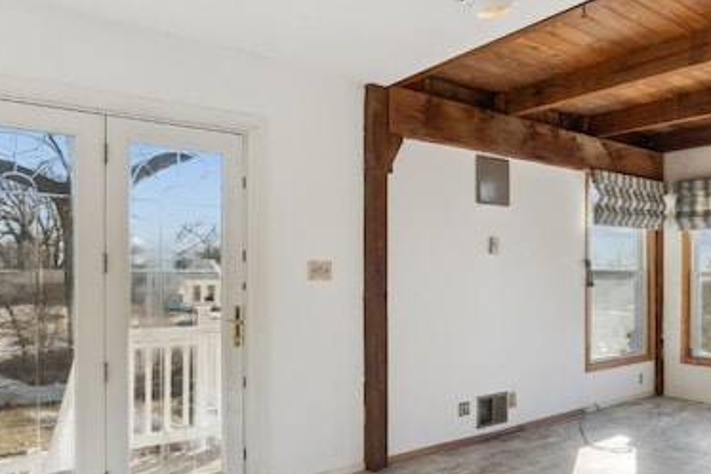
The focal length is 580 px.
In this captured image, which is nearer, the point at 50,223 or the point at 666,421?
the point at 50,223

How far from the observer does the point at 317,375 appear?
3.48 m

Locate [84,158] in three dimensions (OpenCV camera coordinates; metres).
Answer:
(-1.29, -0.36, 2.81)

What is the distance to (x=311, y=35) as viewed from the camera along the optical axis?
3.07m

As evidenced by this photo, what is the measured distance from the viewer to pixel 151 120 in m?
3.01

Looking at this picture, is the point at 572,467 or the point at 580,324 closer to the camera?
the point at 572,467

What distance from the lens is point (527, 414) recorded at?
4.65m

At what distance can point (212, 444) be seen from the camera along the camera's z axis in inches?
122

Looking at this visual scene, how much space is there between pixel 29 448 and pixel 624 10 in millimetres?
3641

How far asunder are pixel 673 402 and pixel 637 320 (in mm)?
847

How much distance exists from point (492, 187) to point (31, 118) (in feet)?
10.4

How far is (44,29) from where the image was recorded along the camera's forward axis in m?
2.74

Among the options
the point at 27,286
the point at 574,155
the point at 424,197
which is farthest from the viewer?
the point at 574,155

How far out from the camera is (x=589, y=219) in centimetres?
538

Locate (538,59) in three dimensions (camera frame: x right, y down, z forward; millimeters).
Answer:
(1175, -1126, 3853)

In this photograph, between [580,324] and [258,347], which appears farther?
[580,324]

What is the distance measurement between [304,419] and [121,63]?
2169 mm

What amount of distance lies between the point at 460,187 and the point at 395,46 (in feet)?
4.75

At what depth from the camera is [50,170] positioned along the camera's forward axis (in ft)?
8.95

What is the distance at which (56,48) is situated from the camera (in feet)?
9.05

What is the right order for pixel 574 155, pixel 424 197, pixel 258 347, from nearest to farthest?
1. pixel 258 347
2. pixel 424 197
3. pixel 574 155

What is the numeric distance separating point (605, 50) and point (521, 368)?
2.41 metres

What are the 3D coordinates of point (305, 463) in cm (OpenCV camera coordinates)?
(-30, 136, 340)
